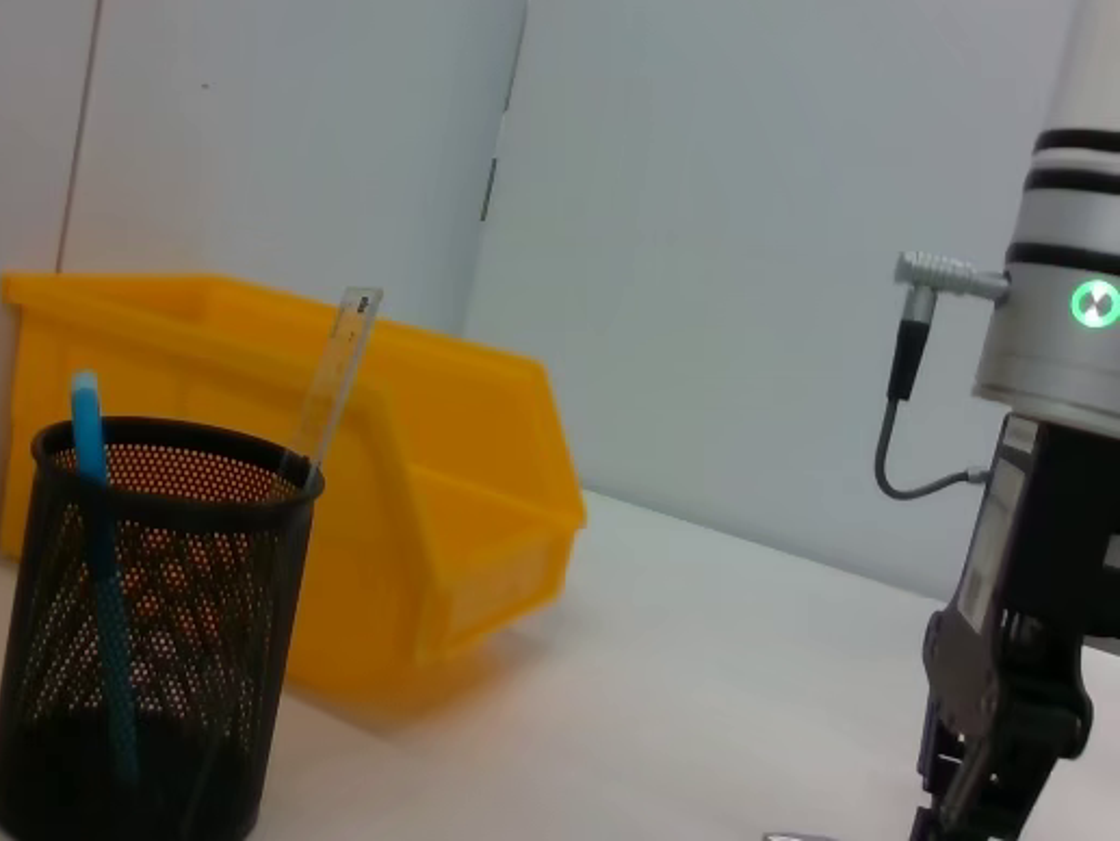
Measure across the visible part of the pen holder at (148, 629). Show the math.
Real size ≈ 7.5 cm
Edges: (11, 618), (285, 657)
Size in pixels = √((285 - 11)² + (657 - 618)²) = 277 px
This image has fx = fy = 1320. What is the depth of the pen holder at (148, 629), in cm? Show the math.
Depth = focal length × real size / size in pixels = 1320 × 7.5 / 277 = 35.7 cm
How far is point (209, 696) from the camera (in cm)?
35.4
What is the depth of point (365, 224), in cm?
77.9
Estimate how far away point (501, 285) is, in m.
0.914
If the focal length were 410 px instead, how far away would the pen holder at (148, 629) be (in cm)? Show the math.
Depth = focal length × real size / size in pixels = 410 × 7.5 / 277 = 11.1 cm
